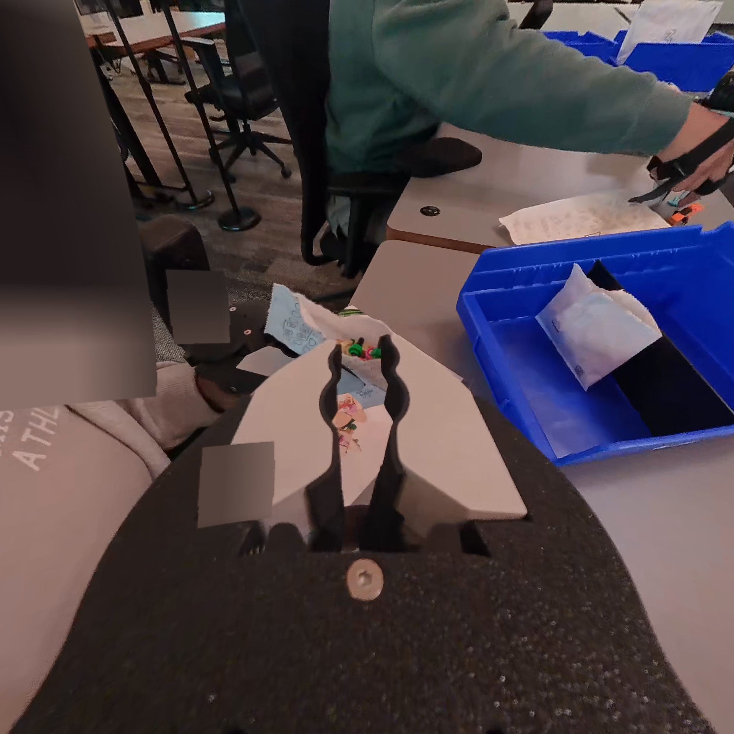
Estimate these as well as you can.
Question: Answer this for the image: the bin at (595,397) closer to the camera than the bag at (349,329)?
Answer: no

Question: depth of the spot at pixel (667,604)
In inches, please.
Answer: 9.1 inches

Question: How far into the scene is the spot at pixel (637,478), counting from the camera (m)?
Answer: 0.286 meters

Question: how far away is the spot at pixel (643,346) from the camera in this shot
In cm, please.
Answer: 28.0 centimeters

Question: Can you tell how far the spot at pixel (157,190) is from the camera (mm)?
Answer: 2114 millimeters

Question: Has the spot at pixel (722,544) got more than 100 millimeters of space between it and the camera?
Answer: yes

